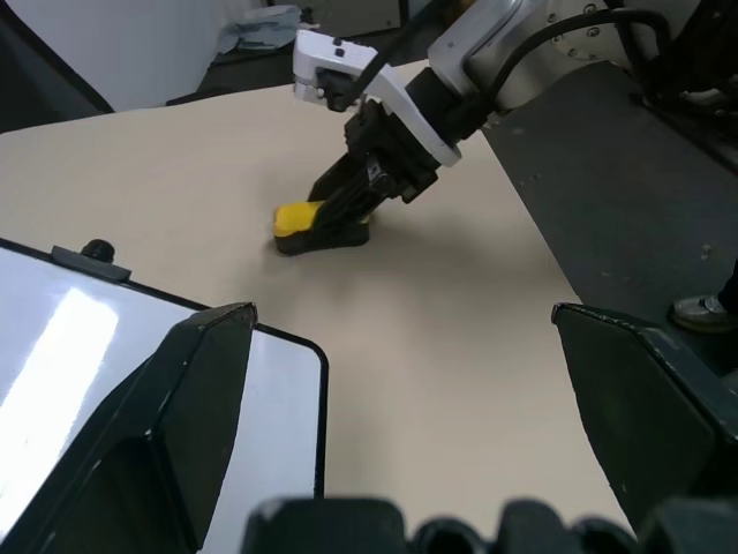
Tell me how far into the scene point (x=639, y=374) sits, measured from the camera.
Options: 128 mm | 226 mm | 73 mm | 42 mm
73 mm

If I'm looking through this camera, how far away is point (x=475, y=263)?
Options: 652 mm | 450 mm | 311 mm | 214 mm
311 mm

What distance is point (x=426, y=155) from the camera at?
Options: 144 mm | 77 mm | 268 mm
268 mm

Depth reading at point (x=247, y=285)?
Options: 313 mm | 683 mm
313 mm

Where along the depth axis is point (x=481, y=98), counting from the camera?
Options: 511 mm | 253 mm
253 mm

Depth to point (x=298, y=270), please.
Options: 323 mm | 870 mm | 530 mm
323 mm

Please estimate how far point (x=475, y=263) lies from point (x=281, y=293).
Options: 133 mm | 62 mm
133 mm

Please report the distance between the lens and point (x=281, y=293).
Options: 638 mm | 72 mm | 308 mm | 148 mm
308 mm

